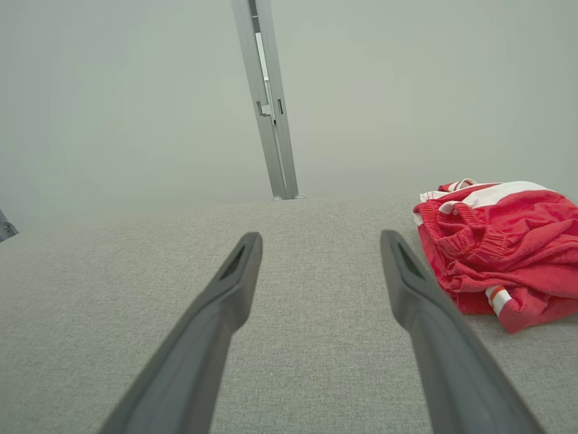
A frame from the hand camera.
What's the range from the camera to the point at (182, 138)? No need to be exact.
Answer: About 83 cm.
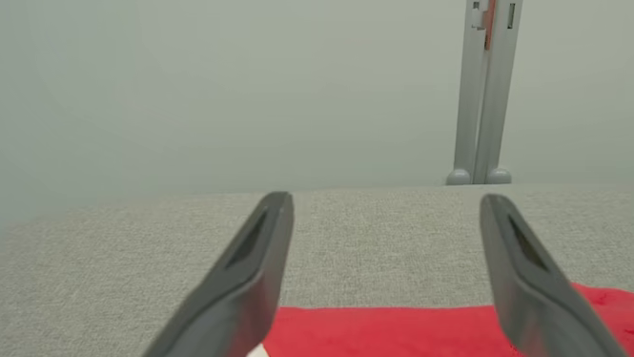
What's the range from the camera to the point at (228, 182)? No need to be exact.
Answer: About 79 cm.
